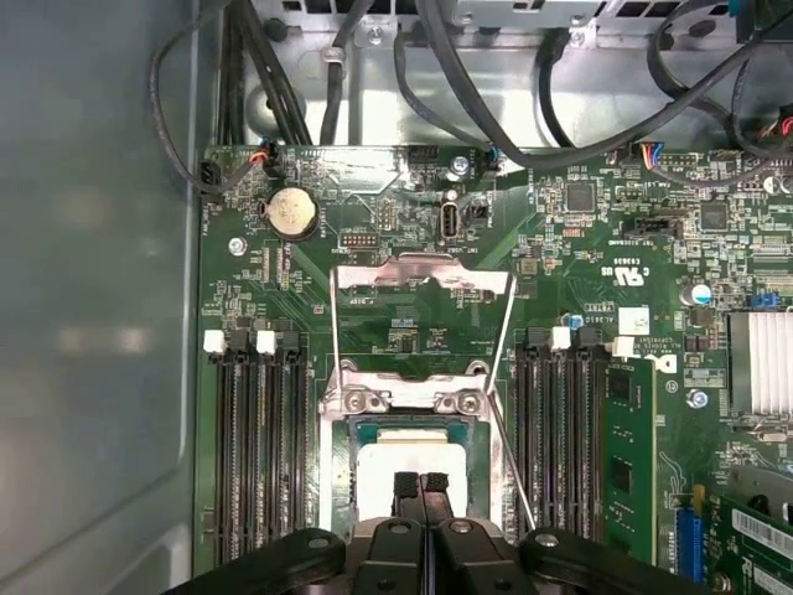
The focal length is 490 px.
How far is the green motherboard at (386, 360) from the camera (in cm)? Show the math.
Real size ≈ 22.3 cm
Edge pixels: (198, 360), (729, 360)
Apparent size = 729 - 198 = 531 px
Depth = focal length · real size / apparent size = 490 · 22.3 / 531 = 20.6 cm
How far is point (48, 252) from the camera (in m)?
0.12
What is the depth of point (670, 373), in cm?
20.6
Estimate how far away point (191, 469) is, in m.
0.20
